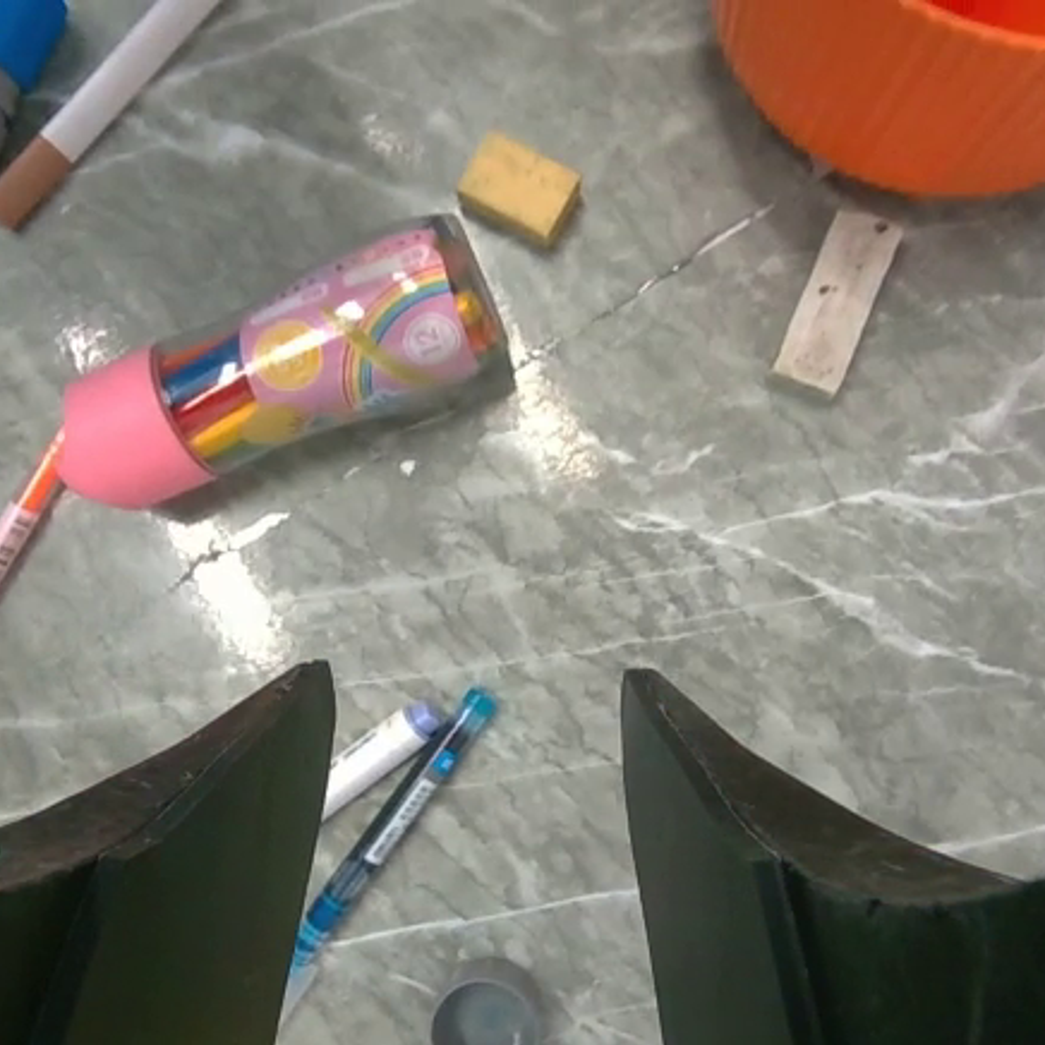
In this image, the depth of the yellow eraser is roughly 28.3 cm.
The physical length of the yellow eraser comes to roughly 3.4 cm.
Going straight from the brown cap at (41, 166) to the yellow eraser at (516, 190) covers 15.3 cm.
For the yellow eraser, the width is 2.4 cm.
The range from the camera to the brown cap at (41, 166) is 29.8 cm.
